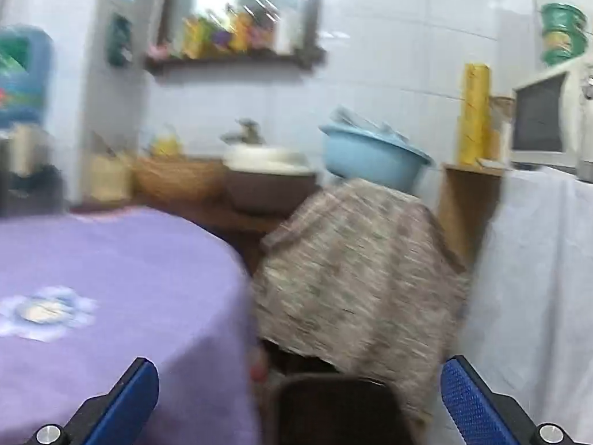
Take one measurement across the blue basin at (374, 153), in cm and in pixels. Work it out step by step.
True size ≈ 29.3 cm
Edge pixels: (325, 143), (423, 167)
Size in the image = √((423 - 325)² + (167 - 143)²) = 101 px
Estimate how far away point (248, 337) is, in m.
0.47
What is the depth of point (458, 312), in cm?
95.7
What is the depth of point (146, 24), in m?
1.19
